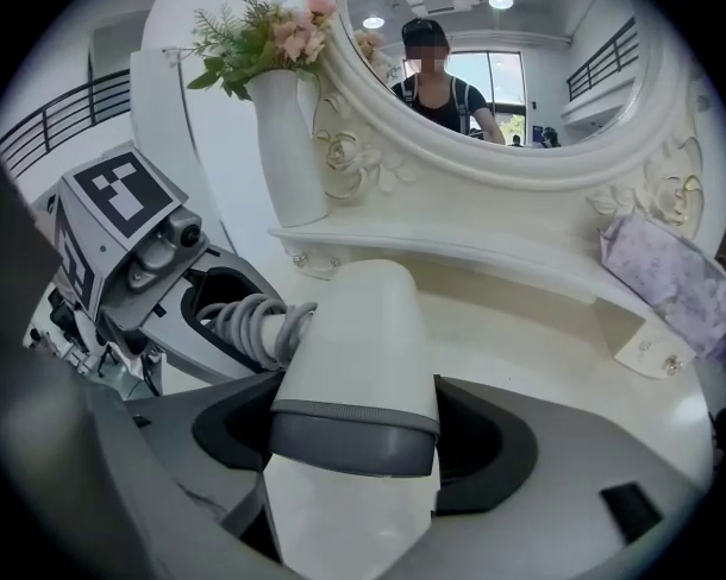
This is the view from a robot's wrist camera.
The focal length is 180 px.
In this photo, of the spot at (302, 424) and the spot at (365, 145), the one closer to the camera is the spot at (302, 424).
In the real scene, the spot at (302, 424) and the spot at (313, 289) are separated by 9.4 inches, point to point.
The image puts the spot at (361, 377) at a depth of 2.7 inches.
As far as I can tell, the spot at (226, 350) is 3.8 inches from the camera.
